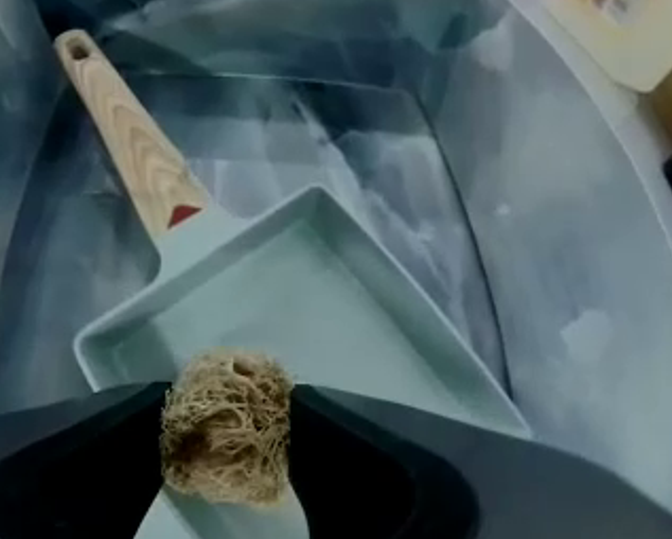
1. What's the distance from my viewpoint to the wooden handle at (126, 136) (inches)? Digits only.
5.2
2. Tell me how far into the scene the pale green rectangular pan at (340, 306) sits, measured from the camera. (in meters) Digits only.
0.201
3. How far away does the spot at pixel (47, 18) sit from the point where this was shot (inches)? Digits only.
5.1
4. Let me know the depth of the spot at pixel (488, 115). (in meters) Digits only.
0.224
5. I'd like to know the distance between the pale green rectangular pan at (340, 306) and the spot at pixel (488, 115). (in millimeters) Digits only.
176
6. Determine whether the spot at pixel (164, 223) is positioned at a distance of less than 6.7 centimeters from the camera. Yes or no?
No
